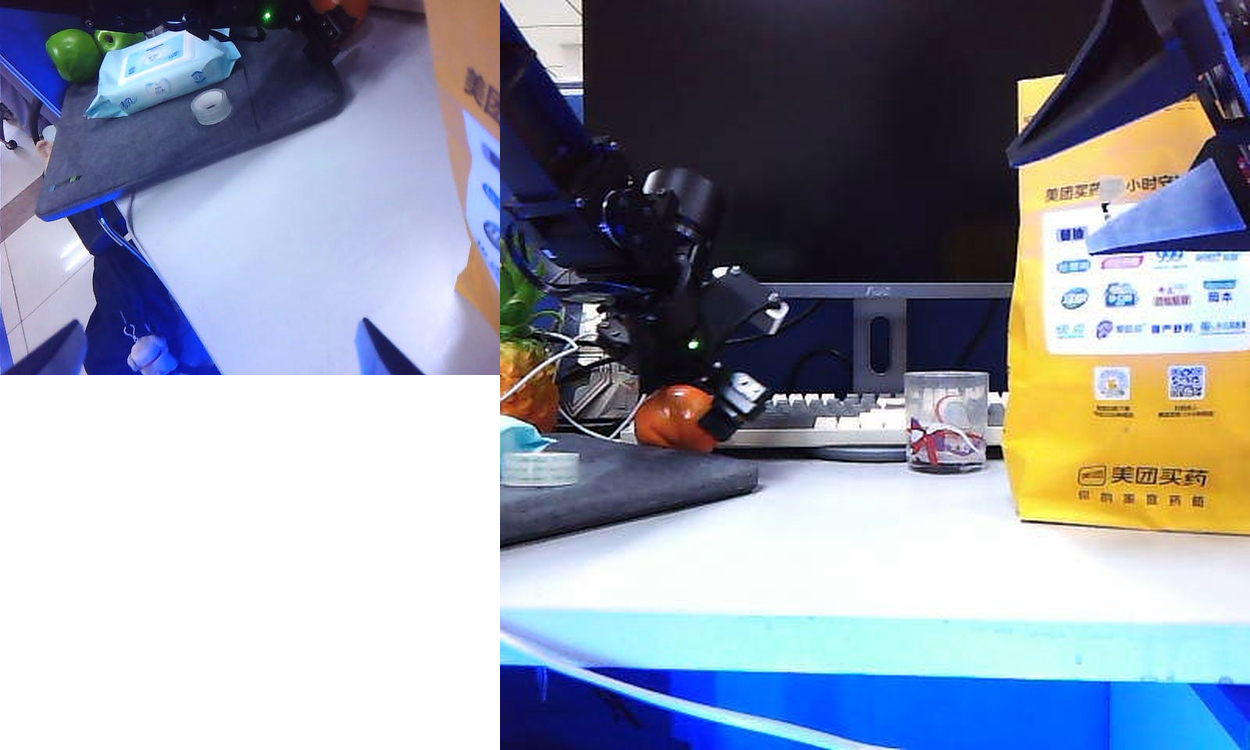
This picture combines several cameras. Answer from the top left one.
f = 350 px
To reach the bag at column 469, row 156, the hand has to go right.
